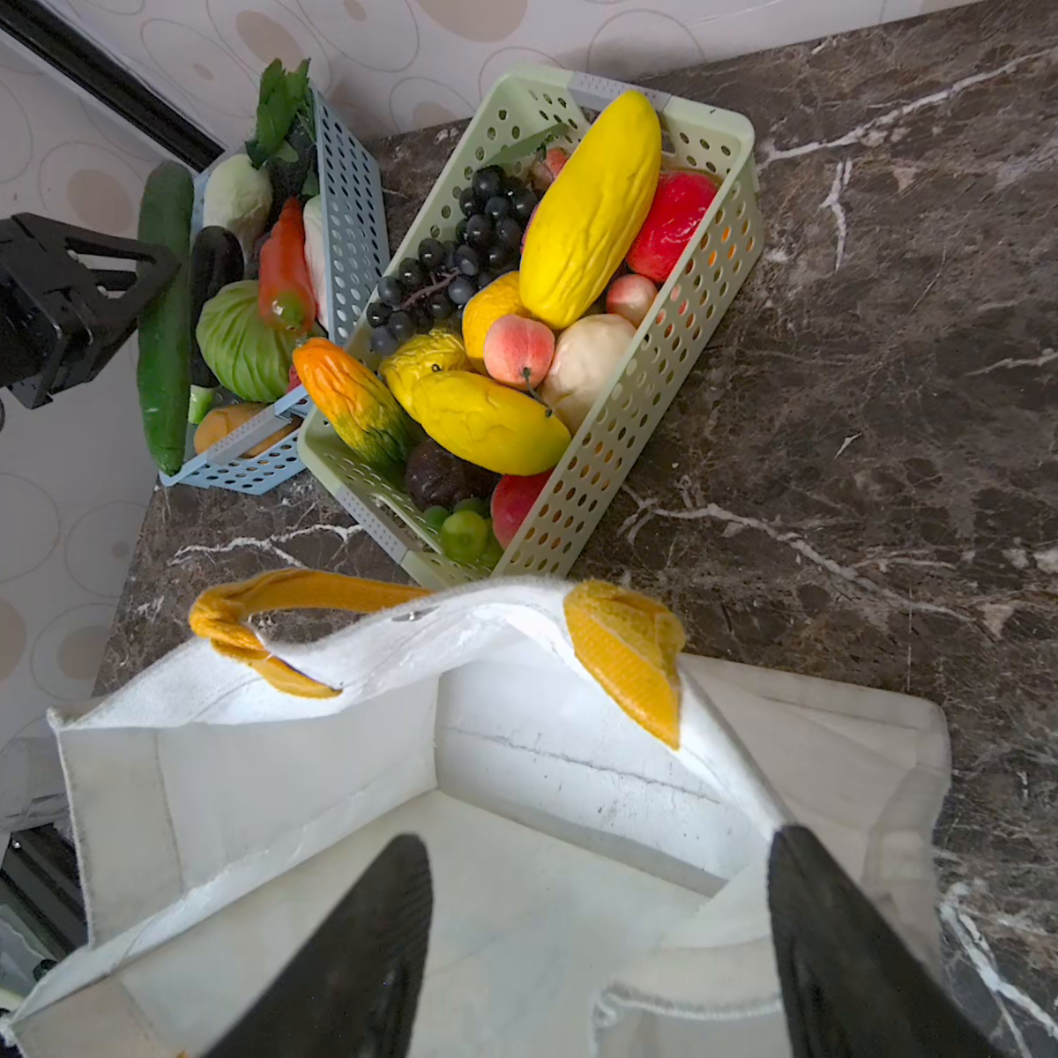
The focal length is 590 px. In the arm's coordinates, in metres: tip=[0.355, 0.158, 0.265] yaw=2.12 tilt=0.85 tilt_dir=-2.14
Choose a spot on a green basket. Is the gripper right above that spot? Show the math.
Green basket: pixel (540, 97)
Going straight down, the gripper lands at: (810, 750)
Error right in the image ≈ -0.126 m
Error up in the image ≈ 0.392 m
Image right, in the arm's axes = (cos(yaw), sin(yaw)) = (cos(2.12), sin(2.12)) = (-0.522, 0.853)
Image up, in the arm's axes = (-sin(yaw), cos(yaw)) = (-0.853, -0.522)
Move = error right × image right + error up × image up = -0.126 × (-0.522, 0.853) + 0.392 × (-0.853, -0.522) = (-0.269, -0.312) m
Goal = tip + move = (0.355, 0.158) + (-0.269, -0.312) = (0.086, -0.154) m
Distance to move = √((-0.269)² + (-0.312)²) = 0.412 m
Lined up (within 0.02 m)? 0.412 ≥ 0.02, so no
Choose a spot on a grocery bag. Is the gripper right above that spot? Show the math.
Grocery bag: pixel (275, 799)
Going straight down, the gripper lands at: (810, 750)
Error right in the image ≈ -0.208 m
Error up in the image ≈ -0.014 m
Image right, in the arm's axes = (cos(yaw), sin(yaw)) = (cos(2.12), sin(2.12)) = (-0.522, 0.853)
Image up, in the arm's axes = (-sin(yaw), cos(yaw)) = (-0.853, -0.522)
Move = error right × image right + error up × image up = -0.208 × (-0.522, 0.853) + (-0.014) × (-0.853, -0.522) = (0.121, -0.170) m
Goal = tip + move = (0.355, 0.158) + (0.121, -0.170) = (0.476, -0.012) m
Distance to move = √(0.121² + (-0.170)²) = 0.209 m
Lined up (within 0.02 m)? 0.209 ≥ 0.02, so no
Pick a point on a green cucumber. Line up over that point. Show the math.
Green cucumber: pixel (163, 383)
Going straight down, the gripper lands at: (810, 750)
Error right in the image ≈ -0.368 m
Error up in the image ≈ 0.215 m
Image right, in the arm's axes = (cos(yaw), sin(yaw)) = (cos(2.12), sin(2.12)) = (-0.522, 0.853)
Image up, in the arm's axes = (-sin(yaw), cos(yaw)) = (-0.853, -0.522)
Move = error right × image right + error up × image up = -0.368 × (-0.522, 0.853) + 0.215 × (-0.853, -0.522) = (0.009, -0.426) m
Goal = tip + move = (0.355, 0.158) + (0.009, -0.426) = (0.364, -0.268) m
Distance to move = √(0.009² + (-0.426)²) = 0.426 m
Lined up already (within 0.02 m)? 0.426 ≥ 0.02, so no
